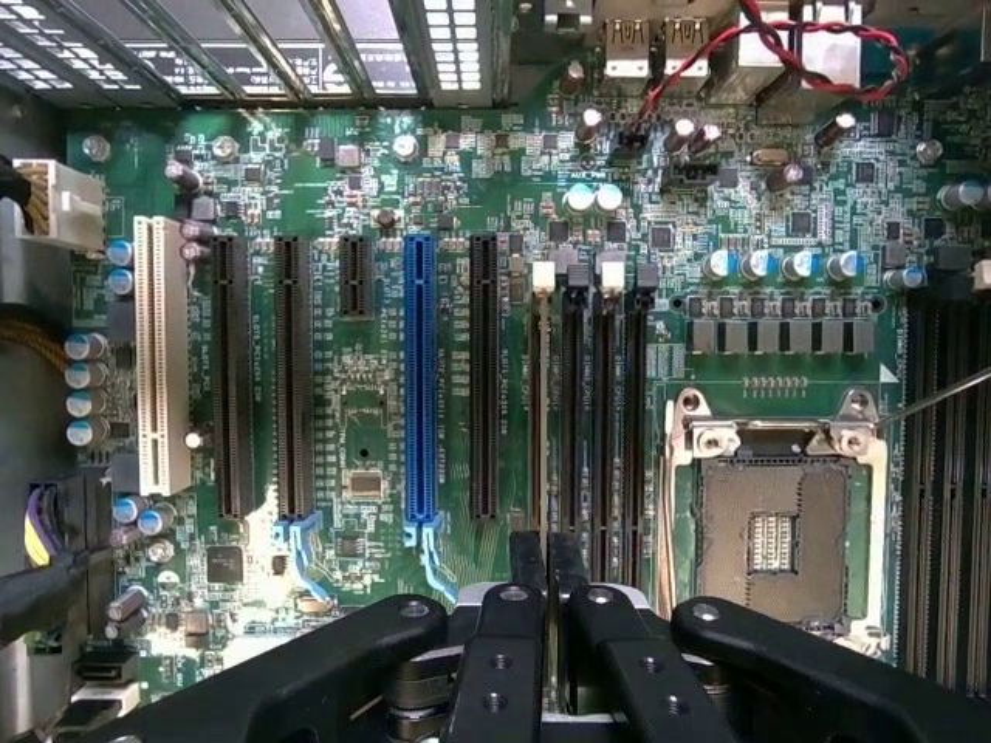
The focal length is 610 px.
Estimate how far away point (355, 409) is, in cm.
19.9
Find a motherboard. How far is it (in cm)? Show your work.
Pixel: (383, 341)
Edges: (70, 402), (905, 356)
Apparent size = sqrt((905 - 70)**2 + (402 - 356)**2) = 836 px
True size ~ 26.9 cm
Depth = focal length * true size / apparent size = 610 * 26.9 / 836 = 19.6 cm
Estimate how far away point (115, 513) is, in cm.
19.0
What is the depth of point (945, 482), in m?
0.197
